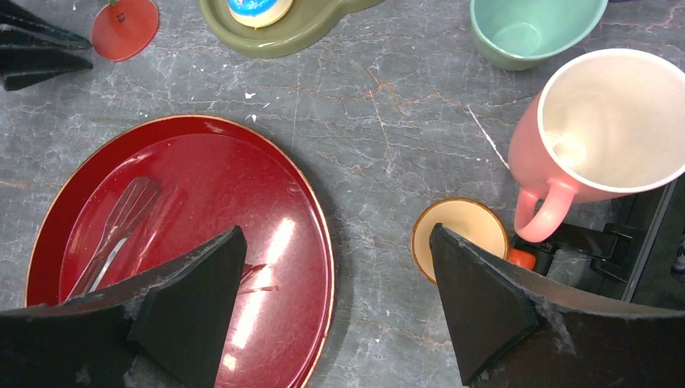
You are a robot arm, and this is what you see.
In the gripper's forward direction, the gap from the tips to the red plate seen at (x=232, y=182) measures fourteen centimetres.
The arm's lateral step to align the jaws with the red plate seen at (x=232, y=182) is ten centimetres to the left.
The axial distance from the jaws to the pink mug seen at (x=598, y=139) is eleven centimetres.
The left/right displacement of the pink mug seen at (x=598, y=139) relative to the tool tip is nineteen centimetres to the right.
